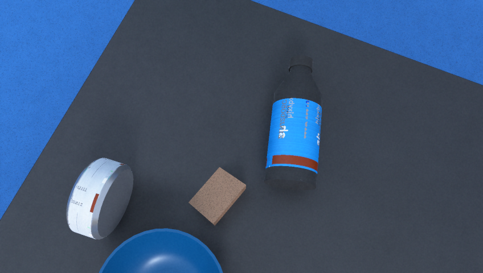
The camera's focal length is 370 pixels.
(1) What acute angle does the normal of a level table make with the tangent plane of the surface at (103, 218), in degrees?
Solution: Approximately 0°
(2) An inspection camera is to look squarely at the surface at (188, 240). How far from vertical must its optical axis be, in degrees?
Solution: Approximately 69°
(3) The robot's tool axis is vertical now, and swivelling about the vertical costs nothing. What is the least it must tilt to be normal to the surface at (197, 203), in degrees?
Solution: Approximately 35°
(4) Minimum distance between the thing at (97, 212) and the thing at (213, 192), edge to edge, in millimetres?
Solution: Approximately 69 mm
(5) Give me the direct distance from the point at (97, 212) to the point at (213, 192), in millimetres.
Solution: Approximately 133 mm
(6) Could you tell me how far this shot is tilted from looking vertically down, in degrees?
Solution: Approximately 17°
